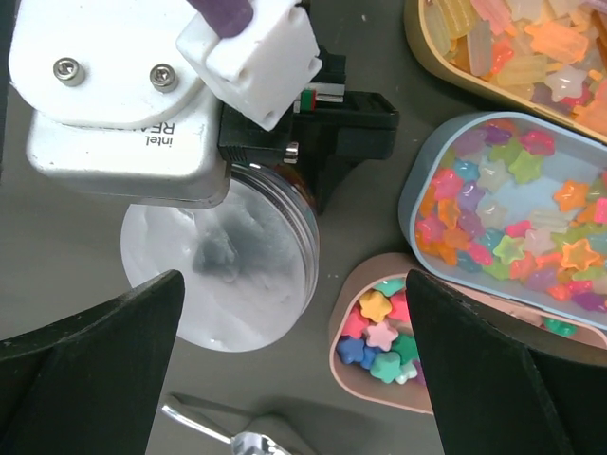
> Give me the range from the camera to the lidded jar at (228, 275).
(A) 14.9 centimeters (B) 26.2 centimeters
(A)
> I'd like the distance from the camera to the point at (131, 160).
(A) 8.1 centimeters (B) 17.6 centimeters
(A)
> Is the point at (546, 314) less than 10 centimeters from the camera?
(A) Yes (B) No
(B)
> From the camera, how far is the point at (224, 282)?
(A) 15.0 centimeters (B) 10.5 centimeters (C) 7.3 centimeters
(A)
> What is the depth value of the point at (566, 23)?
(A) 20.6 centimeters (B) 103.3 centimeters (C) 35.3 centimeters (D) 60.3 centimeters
(A)
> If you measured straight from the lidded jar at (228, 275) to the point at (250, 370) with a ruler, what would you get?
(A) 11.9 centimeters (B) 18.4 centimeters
(B)
